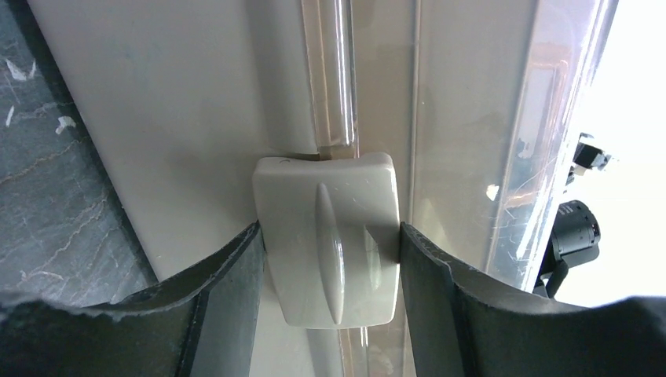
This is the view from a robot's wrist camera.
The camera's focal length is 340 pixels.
| the pale latch lateral offset from jaws | right 0.002 metres |
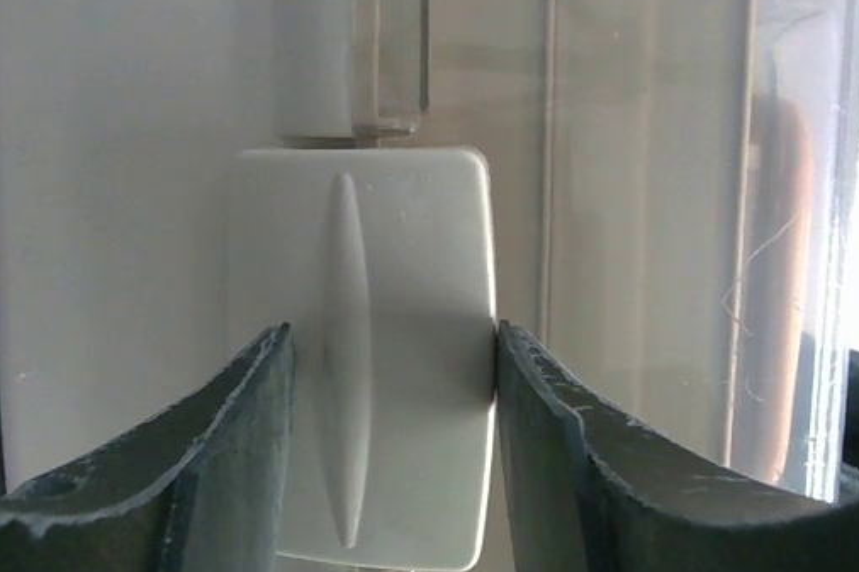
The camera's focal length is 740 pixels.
| the pale latch at pixel (403, 267) lateral offset from jaws | right 0.002 metres |
